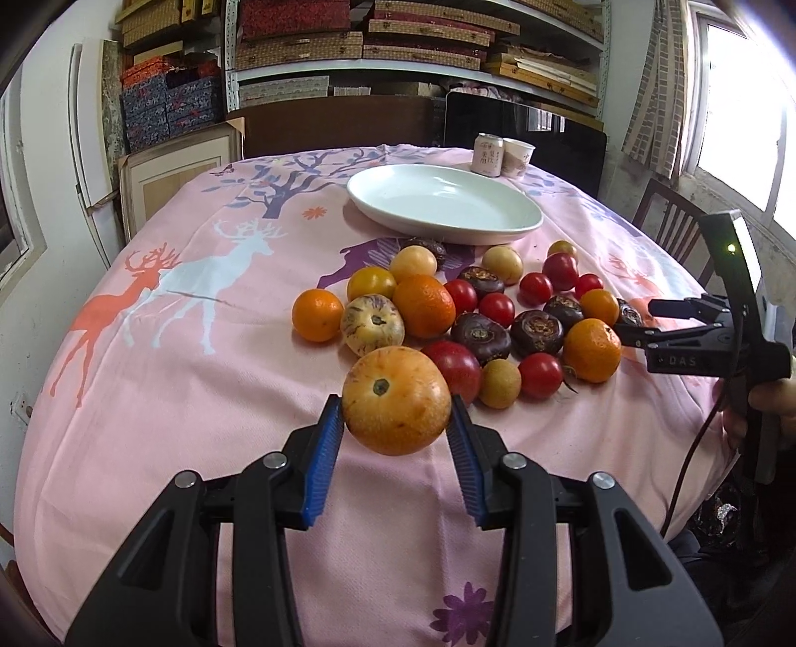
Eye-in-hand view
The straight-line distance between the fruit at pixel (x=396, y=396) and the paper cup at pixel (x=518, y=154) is 64.2 cm.
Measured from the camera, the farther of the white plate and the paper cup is the paper cup.
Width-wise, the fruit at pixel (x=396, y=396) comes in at 4.0 cm.
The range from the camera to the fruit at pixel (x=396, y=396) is 10.5 cm.
